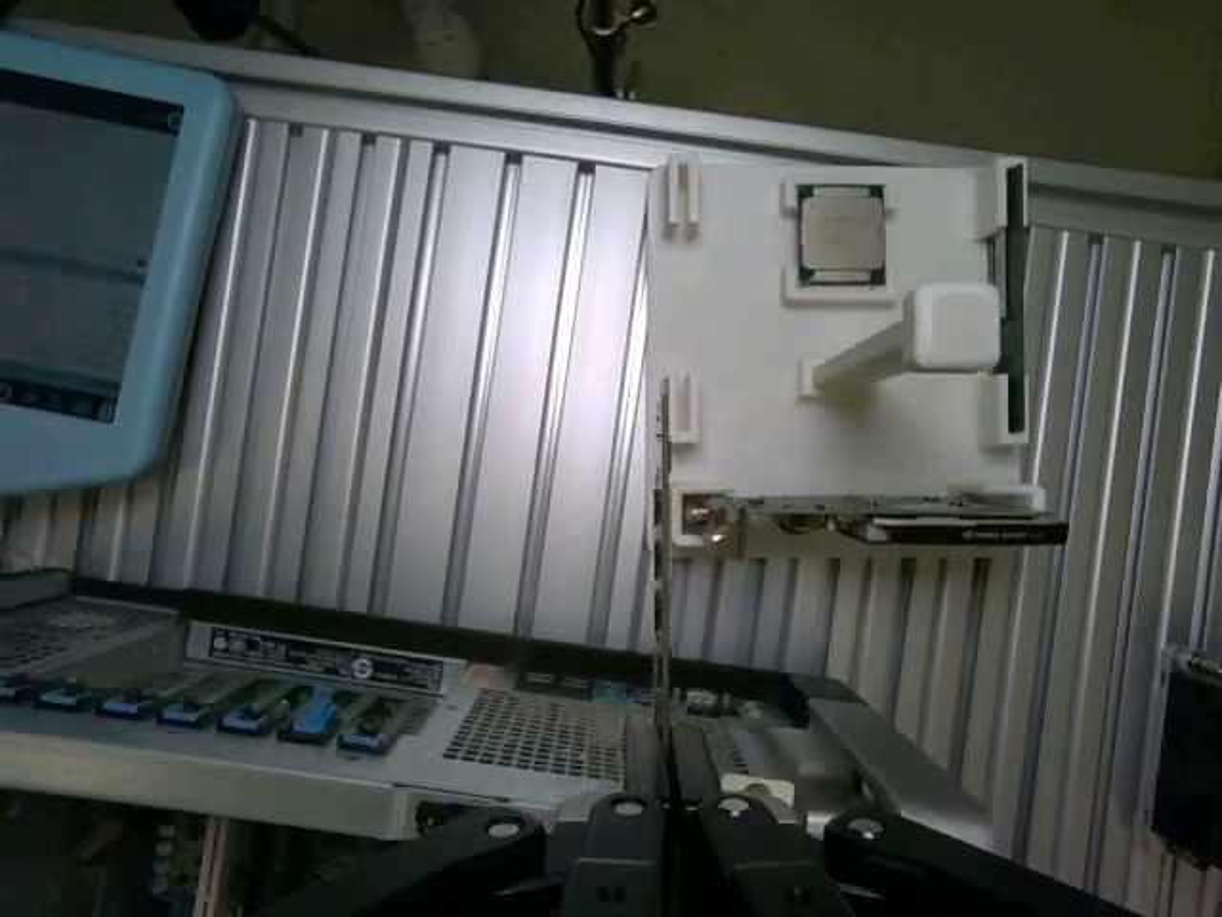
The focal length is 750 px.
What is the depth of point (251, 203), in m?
0.402
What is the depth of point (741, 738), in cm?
31.5
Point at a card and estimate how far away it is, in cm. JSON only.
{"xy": [900, 520], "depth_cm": 32.1}
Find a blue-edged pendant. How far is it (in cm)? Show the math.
Pixel: (75, 247)
Edges: (118, 56), (118, 480)
Size in the image = 480 - 56 = 424 px
True size ≈ 21.4 cm
Distance from the camera = focal length · true size / size in the image = 750 · 21.4 / 424 = 37.9 cm
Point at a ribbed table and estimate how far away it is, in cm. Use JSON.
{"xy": [440, 384], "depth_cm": 40.0}
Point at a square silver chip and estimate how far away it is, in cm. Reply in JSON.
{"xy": [841, 228], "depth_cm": 38.4}
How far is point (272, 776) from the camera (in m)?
0.227
